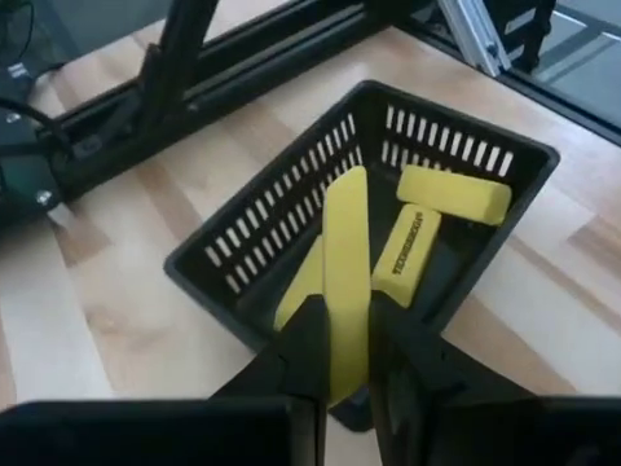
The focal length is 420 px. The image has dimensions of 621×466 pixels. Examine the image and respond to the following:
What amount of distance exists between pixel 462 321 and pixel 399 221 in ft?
0.19

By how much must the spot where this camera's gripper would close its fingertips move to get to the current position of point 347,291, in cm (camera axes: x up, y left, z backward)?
(0.6, 0.1, 0.6)

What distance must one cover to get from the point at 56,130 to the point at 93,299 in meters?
0.13

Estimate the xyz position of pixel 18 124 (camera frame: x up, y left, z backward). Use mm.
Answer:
(82, 222, -315)

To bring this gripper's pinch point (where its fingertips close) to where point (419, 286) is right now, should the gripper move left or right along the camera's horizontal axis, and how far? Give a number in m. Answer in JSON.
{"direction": "right", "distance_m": 0.047}

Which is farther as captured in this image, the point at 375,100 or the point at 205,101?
the point at 205,101

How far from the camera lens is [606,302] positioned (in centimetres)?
20.3

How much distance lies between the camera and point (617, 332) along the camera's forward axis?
0.637 ft

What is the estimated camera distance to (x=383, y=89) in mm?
231

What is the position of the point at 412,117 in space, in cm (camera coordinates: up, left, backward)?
(7.5, -6.6, -27.3)

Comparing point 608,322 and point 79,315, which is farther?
point 79,315

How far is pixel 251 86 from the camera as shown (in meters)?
0.33

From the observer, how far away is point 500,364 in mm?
193

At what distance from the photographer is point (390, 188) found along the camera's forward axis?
256mm

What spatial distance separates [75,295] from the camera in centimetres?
24.9

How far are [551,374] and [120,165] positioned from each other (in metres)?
0.30

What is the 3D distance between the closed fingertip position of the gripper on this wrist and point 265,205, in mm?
120

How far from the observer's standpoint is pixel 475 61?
0.31m

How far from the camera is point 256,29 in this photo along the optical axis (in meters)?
0.35

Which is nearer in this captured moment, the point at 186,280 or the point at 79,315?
the point at 186,280

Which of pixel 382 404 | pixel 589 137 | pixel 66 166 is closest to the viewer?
pixel 382 404

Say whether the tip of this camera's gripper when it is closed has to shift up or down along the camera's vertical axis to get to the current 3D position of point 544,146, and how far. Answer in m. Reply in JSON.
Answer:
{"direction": "up", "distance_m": 0.059}

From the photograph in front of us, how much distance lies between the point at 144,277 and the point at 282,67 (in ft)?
0.64

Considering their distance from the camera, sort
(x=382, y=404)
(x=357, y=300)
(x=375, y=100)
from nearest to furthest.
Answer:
(x=382, y=404) → (x=357, y=300) → (x=375, y=100)

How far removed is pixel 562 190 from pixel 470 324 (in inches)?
4.10

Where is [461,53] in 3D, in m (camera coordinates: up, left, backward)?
(0.140, -0.118, -0.328)

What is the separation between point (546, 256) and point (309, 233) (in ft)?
0.42
